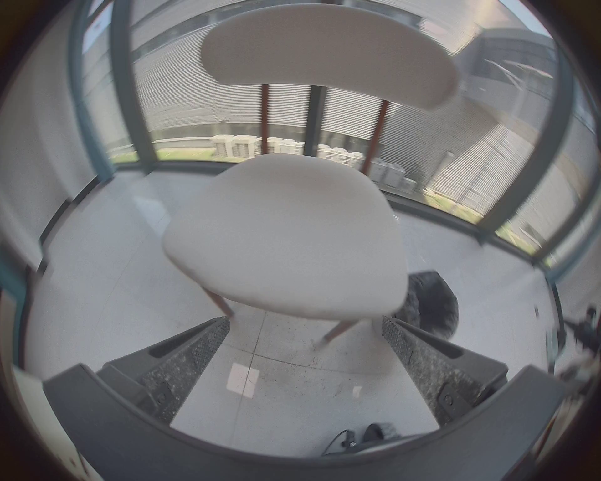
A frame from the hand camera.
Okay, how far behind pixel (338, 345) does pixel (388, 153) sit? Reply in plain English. I'd say 252 mm.
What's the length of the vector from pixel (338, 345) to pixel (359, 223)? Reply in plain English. About 465 mm apart.
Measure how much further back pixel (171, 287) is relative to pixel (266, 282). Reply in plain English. It's 361 mm farther away.
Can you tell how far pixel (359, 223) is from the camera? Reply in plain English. The camera is 257 mm from pixel (359, 223).
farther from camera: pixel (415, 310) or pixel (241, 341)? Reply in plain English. pixel (241, 341)
